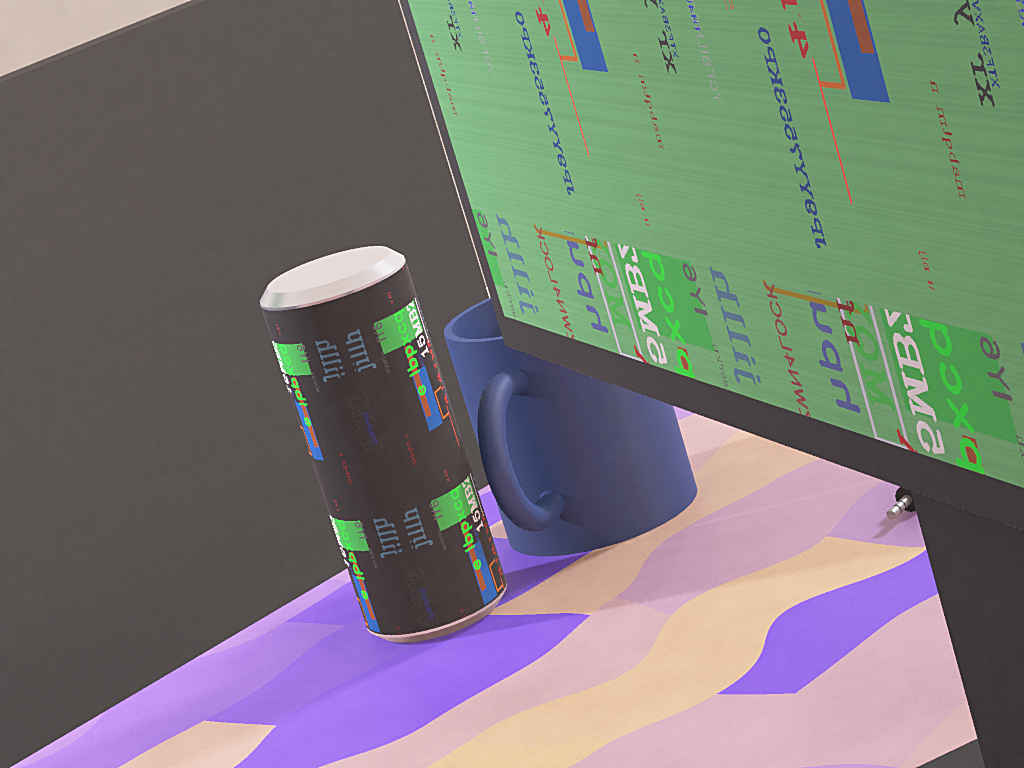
The mug at (566, 446) sits 1025 millimeters from the camera.
distance from point (882, 212) to the mug at (566, 446) is roughly 439 millimeters
The direct distance between point (711, 355) and the can at (384, 443) works out to 282 millimeters.
The real-world distance between point (124, 689) and point (785, 453) is approximately 467 millimeters.
